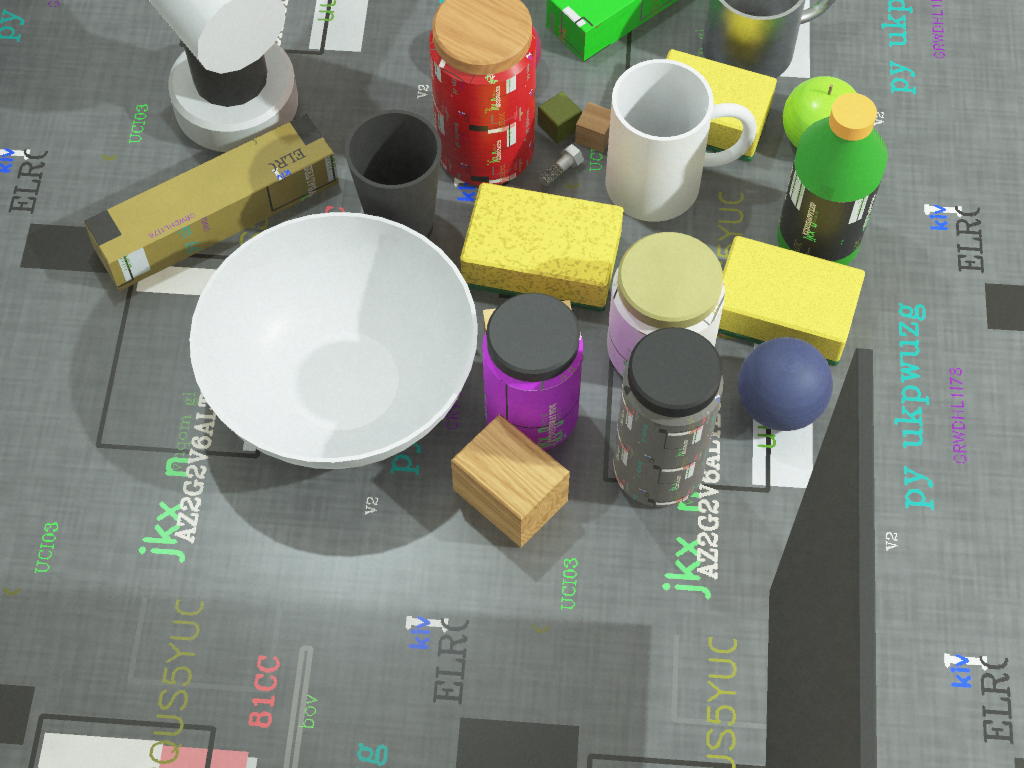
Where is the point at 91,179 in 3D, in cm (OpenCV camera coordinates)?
(-32.2, -15.7, 132.6)

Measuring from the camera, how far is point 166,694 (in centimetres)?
113.4

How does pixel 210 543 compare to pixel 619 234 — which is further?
pixel 619 234

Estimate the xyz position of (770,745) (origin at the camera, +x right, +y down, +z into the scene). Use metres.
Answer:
(0.152, 0.213, 1.020)

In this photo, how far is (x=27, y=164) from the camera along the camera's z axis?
1332mm

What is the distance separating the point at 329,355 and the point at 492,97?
21.8 centimetres

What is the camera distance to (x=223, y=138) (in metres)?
1.317

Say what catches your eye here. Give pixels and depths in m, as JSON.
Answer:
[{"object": "mug", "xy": [665, 163], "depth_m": 1.240}, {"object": "jar", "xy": [484, 88], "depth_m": 1.210}]

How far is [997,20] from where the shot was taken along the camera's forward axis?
1.397m

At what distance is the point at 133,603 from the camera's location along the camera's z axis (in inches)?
45.81

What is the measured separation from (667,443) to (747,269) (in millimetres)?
198

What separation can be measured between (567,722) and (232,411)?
311 mm

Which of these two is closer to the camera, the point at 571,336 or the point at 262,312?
the point at 571,336

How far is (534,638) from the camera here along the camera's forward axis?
45.34 inches

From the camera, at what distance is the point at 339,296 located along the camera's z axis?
1.258 metres

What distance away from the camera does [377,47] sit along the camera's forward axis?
1.385 m

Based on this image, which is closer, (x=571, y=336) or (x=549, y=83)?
(x=571, y=336)

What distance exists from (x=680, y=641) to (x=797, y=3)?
1.624ft
